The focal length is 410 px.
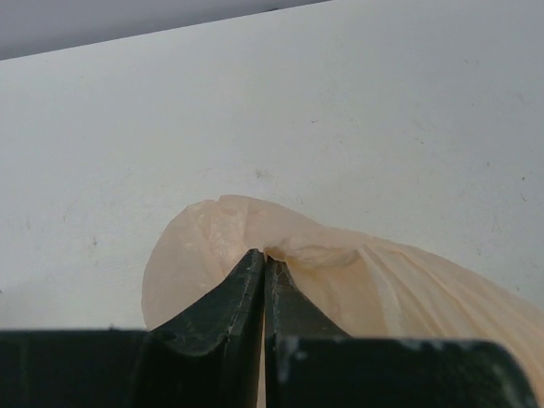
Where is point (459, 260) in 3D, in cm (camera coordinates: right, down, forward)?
(20.7, 6.3, 43.9)

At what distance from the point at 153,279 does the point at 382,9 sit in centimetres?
51.9

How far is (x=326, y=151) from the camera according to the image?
0.49m

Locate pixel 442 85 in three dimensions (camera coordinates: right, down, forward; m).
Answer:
(0.236, -0.164, 0.556)

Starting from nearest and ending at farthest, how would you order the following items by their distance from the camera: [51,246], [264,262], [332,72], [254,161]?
[264,262]
[51,246]
[254,161]
[332,72]

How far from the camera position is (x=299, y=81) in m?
0.54

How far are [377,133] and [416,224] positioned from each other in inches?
5.10

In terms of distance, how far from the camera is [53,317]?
383 millimetres

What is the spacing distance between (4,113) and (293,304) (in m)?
0.53

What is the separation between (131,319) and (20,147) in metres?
0.24

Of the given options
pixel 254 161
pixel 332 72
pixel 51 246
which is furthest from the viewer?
pixel 332 72

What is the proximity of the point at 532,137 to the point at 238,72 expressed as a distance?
0.40 meters

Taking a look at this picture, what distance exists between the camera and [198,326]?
0.08 meters

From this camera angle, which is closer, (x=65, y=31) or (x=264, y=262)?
(x=264, y=262)

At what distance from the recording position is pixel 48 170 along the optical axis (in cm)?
45.5

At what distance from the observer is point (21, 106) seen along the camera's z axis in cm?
49.2

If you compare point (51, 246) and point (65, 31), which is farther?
point (65, 31)

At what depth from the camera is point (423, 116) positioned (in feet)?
1.74

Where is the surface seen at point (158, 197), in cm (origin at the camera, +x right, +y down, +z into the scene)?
(-12.5, -0.7, 44.9)

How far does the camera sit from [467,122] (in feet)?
1.73

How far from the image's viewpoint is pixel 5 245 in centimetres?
41.3

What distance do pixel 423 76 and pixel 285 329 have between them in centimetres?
56.5

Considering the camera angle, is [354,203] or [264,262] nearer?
[264,262]
